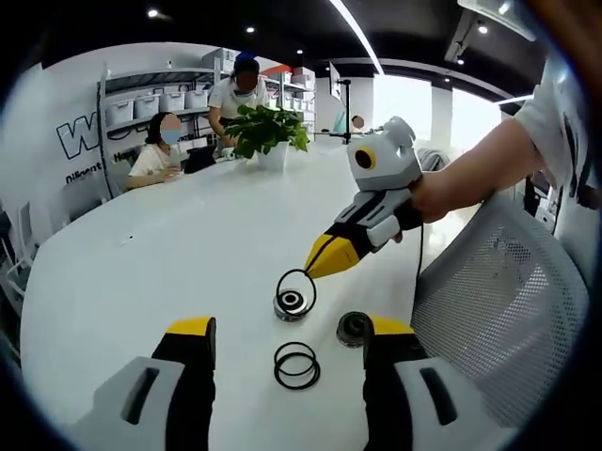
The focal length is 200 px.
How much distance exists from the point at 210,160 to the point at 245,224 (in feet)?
2.645

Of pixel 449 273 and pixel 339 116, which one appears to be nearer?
pixel 449 273

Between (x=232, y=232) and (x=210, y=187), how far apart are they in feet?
1.220

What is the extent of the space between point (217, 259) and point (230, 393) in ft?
0.750

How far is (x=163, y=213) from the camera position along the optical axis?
0.494 meters

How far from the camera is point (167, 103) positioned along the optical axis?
1462 mm

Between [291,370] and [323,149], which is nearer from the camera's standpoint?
[291,370]

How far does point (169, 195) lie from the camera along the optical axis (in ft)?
2.062

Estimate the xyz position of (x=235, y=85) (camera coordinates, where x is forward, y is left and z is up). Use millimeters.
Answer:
(1081, 441, 1002)

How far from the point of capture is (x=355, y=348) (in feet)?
0.620

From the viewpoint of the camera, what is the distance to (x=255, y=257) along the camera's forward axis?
13.03 inches

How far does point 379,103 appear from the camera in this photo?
4.055m

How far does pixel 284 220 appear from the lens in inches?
17.66

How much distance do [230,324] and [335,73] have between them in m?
2.253

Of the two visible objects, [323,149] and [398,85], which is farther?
[398,85]

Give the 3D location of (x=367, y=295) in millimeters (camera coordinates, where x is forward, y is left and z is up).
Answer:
(257, -96, -94)

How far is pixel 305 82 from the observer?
3.413 m

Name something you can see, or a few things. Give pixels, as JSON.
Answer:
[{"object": "held ring", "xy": [294, 284]}, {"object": "loose rings", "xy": [296, 365]}]
